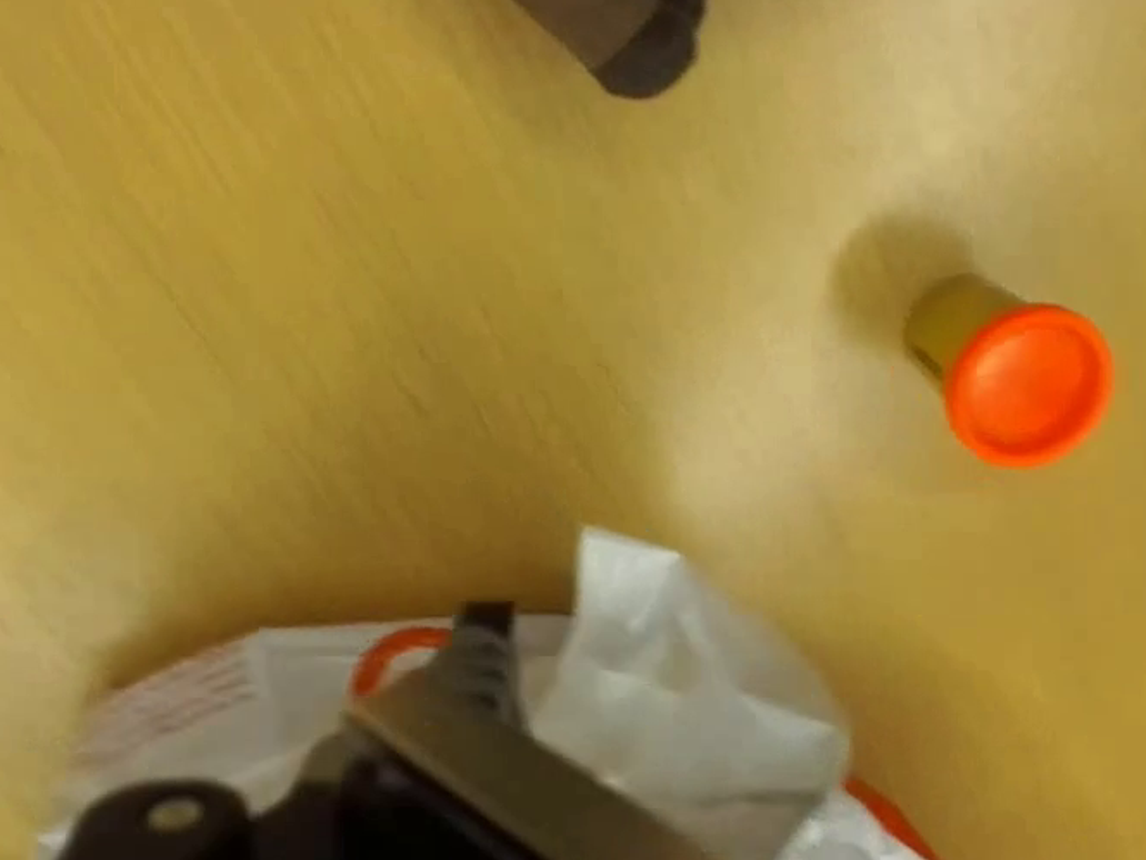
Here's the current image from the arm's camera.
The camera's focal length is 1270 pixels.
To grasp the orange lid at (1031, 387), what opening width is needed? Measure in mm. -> 50 millimeters
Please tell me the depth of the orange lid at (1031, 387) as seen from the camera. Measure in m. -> 0.382 meters
